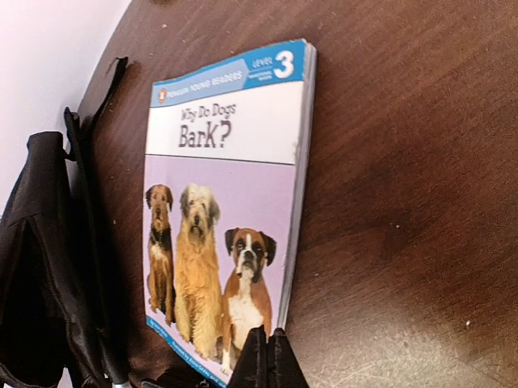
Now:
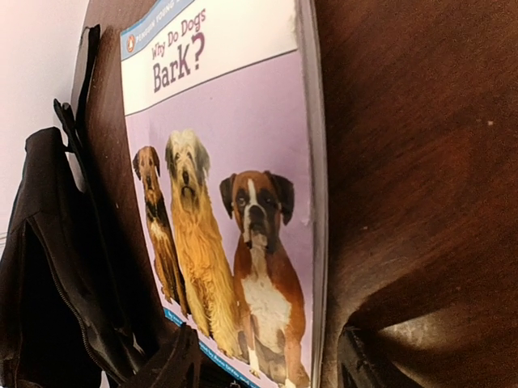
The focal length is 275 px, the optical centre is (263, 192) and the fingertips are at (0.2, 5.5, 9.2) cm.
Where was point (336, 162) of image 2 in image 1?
[304, 232]
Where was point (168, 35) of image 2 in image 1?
[200, 108]
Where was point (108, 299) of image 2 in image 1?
[95, 301]
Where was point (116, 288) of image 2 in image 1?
[103, 293]
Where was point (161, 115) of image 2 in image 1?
[182, 167]
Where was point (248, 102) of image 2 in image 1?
[257, 186]
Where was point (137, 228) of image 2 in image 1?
[134, 246]
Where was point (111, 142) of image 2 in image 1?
[120, 167]
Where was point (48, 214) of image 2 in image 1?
[47, 217]
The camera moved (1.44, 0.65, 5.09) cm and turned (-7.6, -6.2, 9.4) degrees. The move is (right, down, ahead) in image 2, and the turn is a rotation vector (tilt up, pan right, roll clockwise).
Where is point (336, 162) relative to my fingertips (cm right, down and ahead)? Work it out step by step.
Same point in image 1: (304, 232)
Lens distortion: too large to triangulate
Depth by eye ≈ 8.1 cm
Right of the camera = (x - centre x) * depth / focal length = (336 - 263) * 8.1 / 275 = 2.2 cm
Down from the camera = (y - centre y) * depth / focal length = (162 - 192) * 8.1 / 275 = -0.9 cm
From the fingertips = (right, down, depth) - fingertips = (2.2, -0.9, 8.1) - (0.2, 5.5, 9.2) = (2.0, -6.4, -1.1) cm
Would closing now pinch that exact spot? no
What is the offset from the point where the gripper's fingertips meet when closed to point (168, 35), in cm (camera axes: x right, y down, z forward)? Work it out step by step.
Same point in image 1: (200, 108)
Lens distortion: too large to triangulate
Depth by eye ≈ 12.0 cm
Right of the camera ≈ -4.9 cm
Down from the camera ≈ -8.1 cm
From the fingertips = (right, down, depth) - fingertips = (-4.9, -8.1, 12.0) - (0.2, 5.5, 9.2) = (-5.1, -13.6, 2.8) cm
Would closing now pinch that exact spot? no
